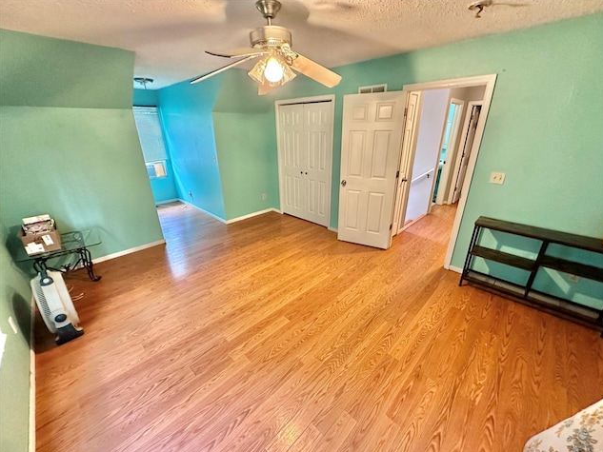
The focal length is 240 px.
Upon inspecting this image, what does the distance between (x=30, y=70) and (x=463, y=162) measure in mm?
5912

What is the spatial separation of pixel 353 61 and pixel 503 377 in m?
3.22

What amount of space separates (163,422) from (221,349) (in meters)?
0.51

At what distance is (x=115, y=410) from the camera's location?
1431 millimetres

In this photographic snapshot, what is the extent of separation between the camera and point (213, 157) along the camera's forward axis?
3926 mm

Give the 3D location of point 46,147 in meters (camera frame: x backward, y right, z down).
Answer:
(-2.46, -2.59, -0.80)

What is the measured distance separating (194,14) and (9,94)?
1.94 m

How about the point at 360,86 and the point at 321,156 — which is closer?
the point at 360,86

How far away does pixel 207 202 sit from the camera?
4.58 metres

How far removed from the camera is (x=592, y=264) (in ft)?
6.34

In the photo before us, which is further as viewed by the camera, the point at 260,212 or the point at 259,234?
the point at 260,212

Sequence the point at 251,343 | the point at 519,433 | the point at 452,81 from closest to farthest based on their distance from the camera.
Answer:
1. the point at 519,433
2. the point at 251,343
3. the point at 452,81

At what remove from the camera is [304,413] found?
1.40 meters

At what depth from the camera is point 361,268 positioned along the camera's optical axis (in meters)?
2.78

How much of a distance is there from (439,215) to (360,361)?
11.5ft

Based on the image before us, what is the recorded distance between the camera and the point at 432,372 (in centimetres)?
161

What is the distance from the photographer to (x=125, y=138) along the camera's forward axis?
2895mm

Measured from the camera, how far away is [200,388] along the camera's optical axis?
5.07 ft

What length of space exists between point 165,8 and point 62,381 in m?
2.46

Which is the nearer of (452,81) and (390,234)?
(452,81)

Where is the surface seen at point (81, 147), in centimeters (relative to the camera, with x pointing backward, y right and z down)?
(-264, -240, -85)

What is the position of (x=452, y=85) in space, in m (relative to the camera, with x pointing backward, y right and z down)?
(-2.26, 1.43, -1.33)

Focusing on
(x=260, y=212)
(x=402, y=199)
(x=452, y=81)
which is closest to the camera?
(x=452, y=81)
